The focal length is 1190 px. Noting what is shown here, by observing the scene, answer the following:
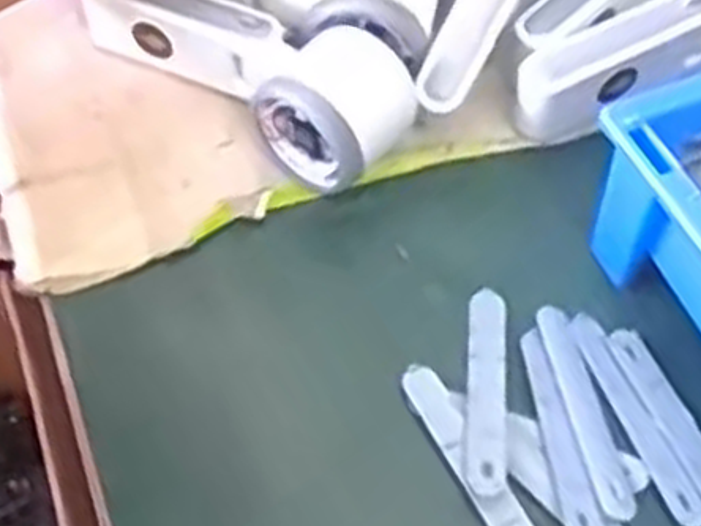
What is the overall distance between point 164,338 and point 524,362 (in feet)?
0.49

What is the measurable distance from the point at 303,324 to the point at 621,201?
14.1 cm

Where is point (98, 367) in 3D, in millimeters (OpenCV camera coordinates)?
(-105, 43, 493)

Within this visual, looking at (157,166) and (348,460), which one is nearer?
(348,460)

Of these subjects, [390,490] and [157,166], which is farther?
[157,166]

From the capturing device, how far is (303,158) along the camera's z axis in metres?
0.52

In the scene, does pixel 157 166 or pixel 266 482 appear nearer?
pixel 266 482

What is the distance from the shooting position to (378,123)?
525mm

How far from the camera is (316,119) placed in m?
0.51

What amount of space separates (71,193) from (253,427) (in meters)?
0.13

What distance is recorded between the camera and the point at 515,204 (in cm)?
53.8

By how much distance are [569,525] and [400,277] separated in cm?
12.7

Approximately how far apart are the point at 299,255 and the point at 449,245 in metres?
0.07

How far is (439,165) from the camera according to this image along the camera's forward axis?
0.55 meters

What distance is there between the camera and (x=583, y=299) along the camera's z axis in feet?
1.68

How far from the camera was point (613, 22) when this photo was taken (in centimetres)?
53.9

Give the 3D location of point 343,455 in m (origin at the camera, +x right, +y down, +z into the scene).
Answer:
(-0.003, 0.076, 0.476)

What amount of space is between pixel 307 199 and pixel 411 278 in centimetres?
6.0

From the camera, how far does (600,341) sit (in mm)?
500

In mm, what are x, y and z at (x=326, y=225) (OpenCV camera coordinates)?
(-11, -17, 528)

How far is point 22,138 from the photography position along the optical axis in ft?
1.74
